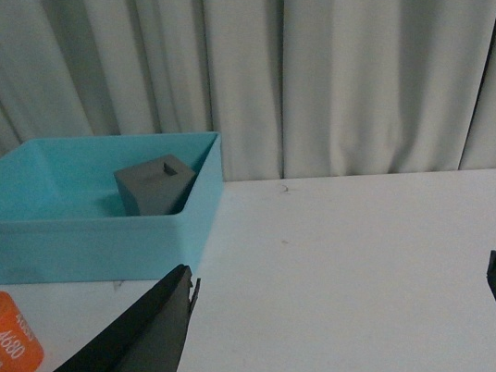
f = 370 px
Mirror the photo across its vertical centre line. From the recessed cube at 154,187, which way is the orange cylinder at 20,351 now, left or right? -> right
If the photo is rotated 180 degrees, on which side of the recessed cube at 154,187 does the orange cylinder at 20,351 appear, right or left? -> right
Which direction should the recessed cube at 154,187 be pushed, toward the camera or away from the camera, so it ends up the same distance from the lens as the orange cylinder at 20,351? -> toward the camera
